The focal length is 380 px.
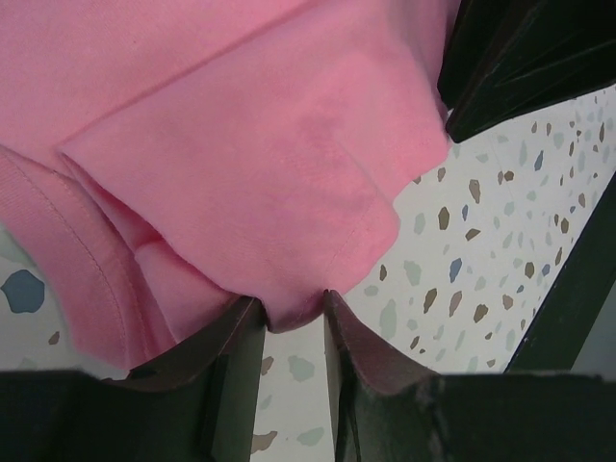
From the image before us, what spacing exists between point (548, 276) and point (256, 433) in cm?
31.3

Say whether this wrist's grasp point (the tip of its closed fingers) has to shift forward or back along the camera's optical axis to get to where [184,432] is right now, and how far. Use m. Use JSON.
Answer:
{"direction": "back", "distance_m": 0.094}

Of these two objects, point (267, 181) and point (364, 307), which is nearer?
point (267, 181)

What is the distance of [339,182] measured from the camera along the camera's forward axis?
172mm

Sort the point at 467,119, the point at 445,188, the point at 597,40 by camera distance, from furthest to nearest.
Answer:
the point at 445,188
the point at 467,119
the point at 597,40

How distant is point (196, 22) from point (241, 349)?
126 mm

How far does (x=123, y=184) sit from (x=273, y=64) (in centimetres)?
7.8

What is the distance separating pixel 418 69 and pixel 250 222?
0.406 feet

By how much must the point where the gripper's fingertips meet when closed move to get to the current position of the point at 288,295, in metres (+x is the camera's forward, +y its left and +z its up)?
(0.012, 0.003, -0.002)

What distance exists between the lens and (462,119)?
0.197m

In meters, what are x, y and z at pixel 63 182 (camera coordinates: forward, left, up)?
(0.130, 0.088, 0.018)

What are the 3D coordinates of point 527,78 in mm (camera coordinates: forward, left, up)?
(180, -103, 75)

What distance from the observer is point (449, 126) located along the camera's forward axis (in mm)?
205

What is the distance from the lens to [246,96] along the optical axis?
0.504 feet

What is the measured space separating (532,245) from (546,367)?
0.450 ft

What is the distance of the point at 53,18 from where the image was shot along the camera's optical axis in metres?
0.123

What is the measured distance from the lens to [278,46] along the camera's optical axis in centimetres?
15.7

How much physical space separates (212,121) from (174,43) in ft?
0.105

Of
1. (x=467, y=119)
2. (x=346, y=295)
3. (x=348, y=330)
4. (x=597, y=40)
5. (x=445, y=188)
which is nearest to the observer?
(x=348, y=330)

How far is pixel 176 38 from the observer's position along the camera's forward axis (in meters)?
0.143

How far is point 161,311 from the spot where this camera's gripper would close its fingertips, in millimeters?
54

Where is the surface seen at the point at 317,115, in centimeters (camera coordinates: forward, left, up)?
(16.9, -0.1, 5.3)

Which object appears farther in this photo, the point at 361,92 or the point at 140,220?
the point at 361,92

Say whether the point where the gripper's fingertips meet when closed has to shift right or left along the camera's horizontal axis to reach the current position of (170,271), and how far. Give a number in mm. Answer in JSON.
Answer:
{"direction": "left", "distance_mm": 45}

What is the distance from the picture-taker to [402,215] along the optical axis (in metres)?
0.235

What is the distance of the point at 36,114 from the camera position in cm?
12.4

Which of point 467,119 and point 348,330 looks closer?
point 348,330
